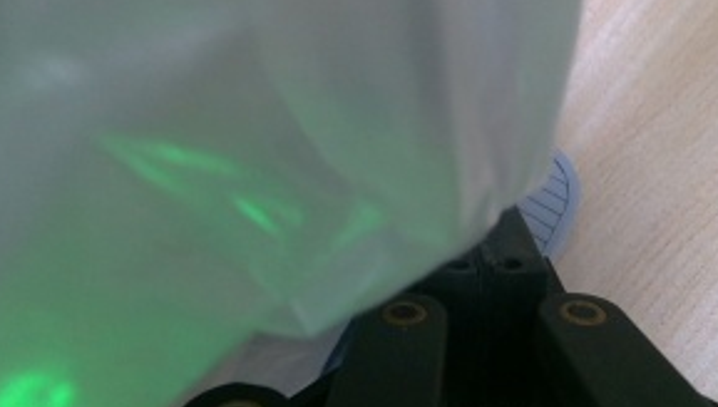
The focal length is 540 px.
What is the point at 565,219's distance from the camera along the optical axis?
0.394 feet

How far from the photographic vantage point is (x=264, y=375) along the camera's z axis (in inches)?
4.54

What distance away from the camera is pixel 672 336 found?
10.6 centimetres

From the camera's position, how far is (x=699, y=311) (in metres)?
0.105

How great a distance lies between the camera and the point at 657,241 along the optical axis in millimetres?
113

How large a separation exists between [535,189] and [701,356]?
48mm

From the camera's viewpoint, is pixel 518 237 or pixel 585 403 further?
pixel 518 237

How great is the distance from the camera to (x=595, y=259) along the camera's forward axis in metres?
0.116

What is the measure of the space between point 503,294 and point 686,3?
10.5cm

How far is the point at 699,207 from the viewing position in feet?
0.367

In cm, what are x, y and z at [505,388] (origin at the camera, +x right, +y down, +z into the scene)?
(2.2, 2.7, 7.7)

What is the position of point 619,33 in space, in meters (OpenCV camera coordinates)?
(0.068, -0.044, 0.133)

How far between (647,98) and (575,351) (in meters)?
0.089

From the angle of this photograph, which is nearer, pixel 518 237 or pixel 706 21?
pixel 518 237

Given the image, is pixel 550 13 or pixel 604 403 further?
pixel 550 13

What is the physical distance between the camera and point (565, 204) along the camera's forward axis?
0.120 meters

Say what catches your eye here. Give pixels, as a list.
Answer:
- bag (214,117)
